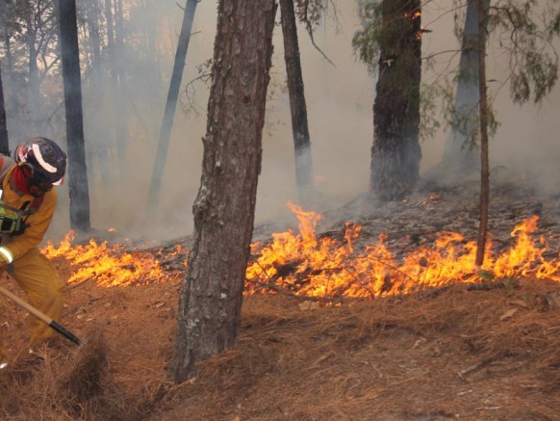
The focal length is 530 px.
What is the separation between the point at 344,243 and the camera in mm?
7975

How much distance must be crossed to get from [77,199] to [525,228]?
10.8 metres

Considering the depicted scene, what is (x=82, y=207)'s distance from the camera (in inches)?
538

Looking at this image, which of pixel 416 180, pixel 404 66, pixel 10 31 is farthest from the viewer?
pixel 10 31

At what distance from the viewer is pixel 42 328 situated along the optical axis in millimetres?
4890

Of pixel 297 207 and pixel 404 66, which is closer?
pixel 404 66

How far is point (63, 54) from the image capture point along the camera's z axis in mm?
13509

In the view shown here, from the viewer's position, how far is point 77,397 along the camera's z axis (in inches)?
149

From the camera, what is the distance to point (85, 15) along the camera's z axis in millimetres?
26370

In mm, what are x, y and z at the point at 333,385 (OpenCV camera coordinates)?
(383, 1258, 3782)

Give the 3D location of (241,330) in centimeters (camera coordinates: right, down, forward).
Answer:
(-34, 106, 467)

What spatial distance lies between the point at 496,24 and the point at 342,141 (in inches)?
606

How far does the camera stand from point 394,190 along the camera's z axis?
9893 millimetres

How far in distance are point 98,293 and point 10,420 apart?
431 cm

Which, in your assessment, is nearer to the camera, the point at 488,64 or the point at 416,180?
the point at 416,180

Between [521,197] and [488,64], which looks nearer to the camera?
[521,197]

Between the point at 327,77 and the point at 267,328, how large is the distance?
2218cm

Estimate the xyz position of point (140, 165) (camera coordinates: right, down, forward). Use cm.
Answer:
(-762, -244, 2919)

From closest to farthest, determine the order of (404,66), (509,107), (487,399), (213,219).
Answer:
(487,399)
(213,219)
(404,66)
(509,107)

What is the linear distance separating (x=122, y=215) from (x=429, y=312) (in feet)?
57.3

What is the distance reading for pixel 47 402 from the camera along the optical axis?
3659 mm

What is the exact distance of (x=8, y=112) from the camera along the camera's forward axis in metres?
25.0

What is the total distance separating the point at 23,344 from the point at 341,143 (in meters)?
16.7
